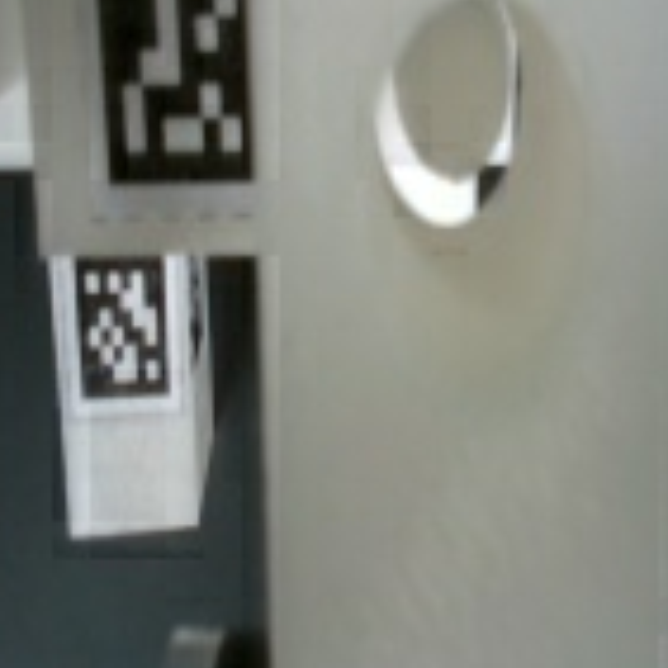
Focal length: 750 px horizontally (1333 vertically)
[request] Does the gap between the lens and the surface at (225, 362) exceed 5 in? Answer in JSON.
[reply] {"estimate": true}
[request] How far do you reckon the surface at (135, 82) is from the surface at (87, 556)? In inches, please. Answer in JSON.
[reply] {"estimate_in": 5.6}
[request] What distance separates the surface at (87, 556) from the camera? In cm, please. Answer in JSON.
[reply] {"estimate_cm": 22.7}
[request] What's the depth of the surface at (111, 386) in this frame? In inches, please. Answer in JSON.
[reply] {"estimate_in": 7.3}
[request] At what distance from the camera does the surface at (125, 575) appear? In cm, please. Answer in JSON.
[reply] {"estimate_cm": 22.8}
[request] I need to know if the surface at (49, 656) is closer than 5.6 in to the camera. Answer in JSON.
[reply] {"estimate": false}
